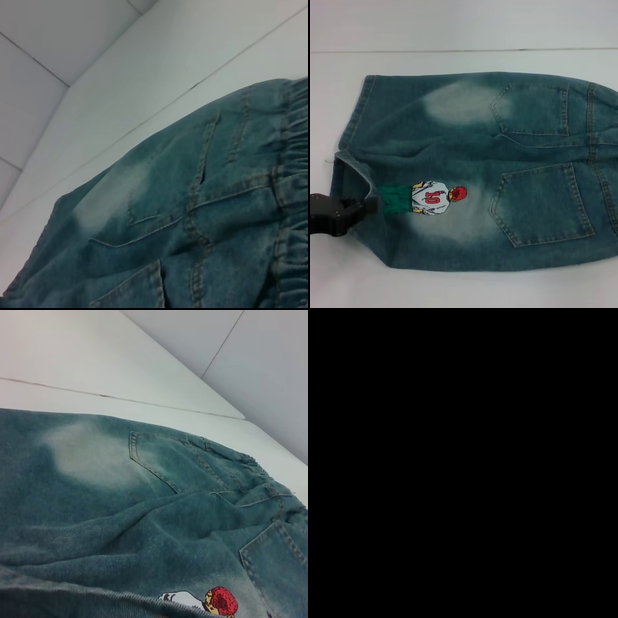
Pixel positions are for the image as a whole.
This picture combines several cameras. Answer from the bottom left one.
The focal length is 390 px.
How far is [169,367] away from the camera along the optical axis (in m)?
0.941

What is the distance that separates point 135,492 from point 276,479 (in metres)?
0.367

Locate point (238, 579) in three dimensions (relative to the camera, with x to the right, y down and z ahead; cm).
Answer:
(7.1, 9.7, 33.0)

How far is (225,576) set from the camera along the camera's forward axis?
32.5cm

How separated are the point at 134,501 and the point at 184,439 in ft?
0.710

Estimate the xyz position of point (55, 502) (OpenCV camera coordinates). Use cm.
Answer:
(-7.9, 3.1, 31.3)

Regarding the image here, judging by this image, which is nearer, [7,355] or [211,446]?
[7,355]

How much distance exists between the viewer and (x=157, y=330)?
1119 millimetres

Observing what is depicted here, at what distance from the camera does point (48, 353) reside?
0.585m

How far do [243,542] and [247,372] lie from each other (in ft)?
2.205

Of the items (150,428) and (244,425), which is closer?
(150,428)

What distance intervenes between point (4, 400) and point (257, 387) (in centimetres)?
70.0

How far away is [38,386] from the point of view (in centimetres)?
47.8

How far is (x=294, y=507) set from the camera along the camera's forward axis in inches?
20.93

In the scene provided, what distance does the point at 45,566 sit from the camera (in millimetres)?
237

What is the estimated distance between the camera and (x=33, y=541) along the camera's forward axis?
26.1cm

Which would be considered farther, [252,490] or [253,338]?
[253,338]
